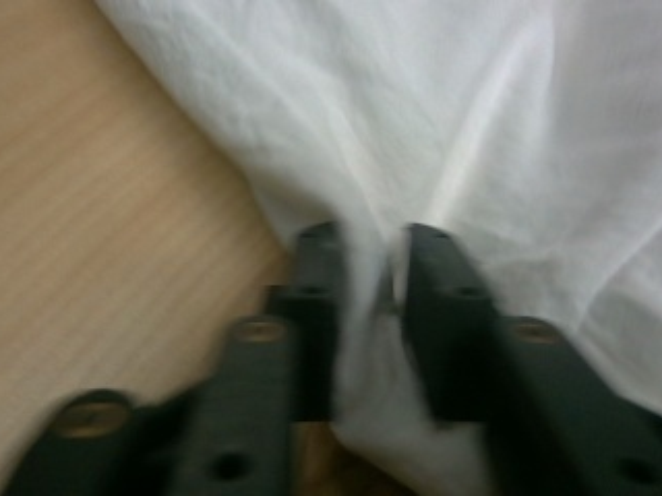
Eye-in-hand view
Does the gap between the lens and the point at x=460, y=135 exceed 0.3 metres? no
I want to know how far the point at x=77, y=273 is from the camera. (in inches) Looks like 4.8 inches.
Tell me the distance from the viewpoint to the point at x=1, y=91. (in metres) 0.143 metres from the camera.
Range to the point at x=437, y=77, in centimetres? I'd estimate 15.2 centimetres.
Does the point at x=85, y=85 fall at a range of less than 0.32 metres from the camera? yes
